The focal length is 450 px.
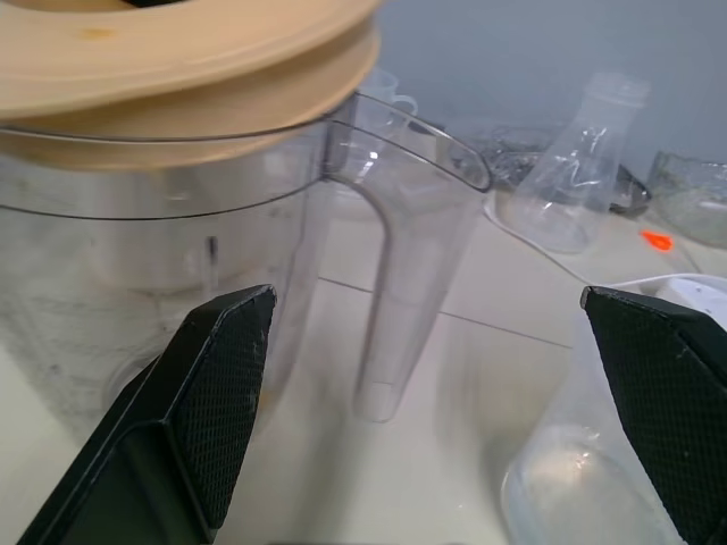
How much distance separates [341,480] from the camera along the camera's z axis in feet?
0.75

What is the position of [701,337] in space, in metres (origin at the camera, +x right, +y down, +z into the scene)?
(0.054, 0.010, 0.070)

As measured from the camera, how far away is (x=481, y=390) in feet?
0.96

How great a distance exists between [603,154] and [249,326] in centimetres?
44.6

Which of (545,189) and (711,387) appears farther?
(545,189)

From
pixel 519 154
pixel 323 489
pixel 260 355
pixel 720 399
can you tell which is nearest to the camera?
pixel 720 399

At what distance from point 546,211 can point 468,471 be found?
1.064ft

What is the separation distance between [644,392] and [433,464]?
0.618 feet

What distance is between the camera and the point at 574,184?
45.7 cm

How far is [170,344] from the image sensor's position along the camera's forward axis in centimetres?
6.8

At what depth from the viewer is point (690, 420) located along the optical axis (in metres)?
0.07

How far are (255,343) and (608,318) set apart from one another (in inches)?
2.82

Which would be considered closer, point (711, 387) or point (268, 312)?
point (711, 387)

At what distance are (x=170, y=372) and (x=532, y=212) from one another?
46.9cm

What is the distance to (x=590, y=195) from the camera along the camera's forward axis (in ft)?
1.52

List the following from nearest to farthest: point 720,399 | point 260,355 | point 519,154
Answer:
1. point 720,399
2. point 260,355
3. point 519,154

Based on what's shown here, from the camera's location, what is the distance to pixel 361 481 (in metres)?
0.23

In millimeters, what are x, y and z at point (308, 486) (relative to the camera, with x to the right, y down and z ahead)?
(-25, 107, 222)

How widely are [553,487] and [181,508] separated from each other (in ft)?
0.80

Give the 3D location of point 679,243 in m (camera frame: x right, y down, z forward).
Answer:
(0.387, -0.034, 0.531)

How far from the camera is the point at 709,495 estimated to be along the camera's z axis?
0.212 feet

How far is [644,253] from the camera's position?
49.3cm
